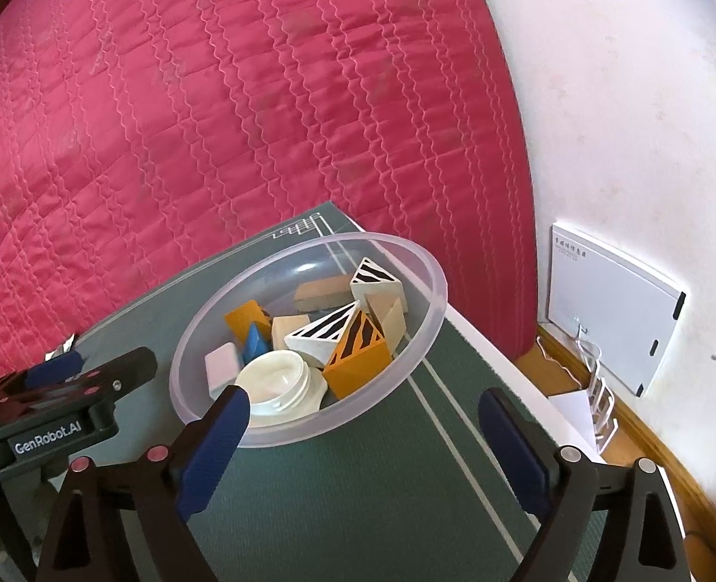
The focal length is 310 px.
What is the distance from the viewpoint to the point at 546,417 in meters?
0.130

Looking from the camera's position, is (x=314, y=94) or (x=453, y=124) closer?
(x=314, y=94)

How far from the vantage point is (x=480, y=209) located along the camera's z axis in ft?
2.106

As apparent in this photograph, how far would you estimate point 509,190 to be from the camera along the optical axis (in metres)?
0.647

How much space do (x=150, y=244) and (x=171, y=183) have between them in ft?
0.395

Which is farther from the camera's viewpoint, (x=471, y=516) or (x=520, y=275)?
(x=520, y=275)

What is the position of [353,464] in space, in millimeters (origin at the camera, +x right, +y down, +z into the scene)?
(-3, 92, 146)

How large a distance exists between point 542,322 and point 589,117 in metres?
0.666

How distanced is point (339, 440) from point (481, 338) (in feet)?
0.363

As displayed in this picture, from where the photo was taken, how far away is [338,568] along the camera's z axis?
0.099 metres

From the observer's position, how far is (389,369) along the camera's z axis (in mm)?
149

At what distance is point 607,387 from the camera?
1.975 ft

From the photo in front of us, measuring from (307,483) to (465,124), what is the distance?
2.157 ft

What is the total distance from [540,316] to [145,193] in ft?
3.594

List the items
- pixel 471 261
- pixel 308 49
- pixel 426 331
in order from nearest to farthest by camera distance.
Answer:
pixel 426 331
pixel 308 49
pixel 471 261

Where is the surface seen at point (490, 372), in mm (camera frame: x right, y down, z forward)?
(79, 48, 167)

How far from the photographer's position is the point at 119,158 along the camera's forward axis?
392 millimetres

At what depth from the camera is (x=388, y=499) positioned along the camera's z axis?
12.4 centimetres

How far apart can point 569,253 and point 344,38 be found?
701 mm

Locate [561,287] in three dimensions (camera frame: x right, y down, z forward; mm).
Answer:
(566, -14, 729)

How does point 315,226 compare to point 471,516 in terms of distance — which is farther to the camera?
point 315,226

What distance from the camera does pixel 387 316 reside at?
193mm

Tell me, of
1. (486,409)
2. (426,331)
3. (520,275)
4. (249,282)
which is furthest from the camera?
(520,275)
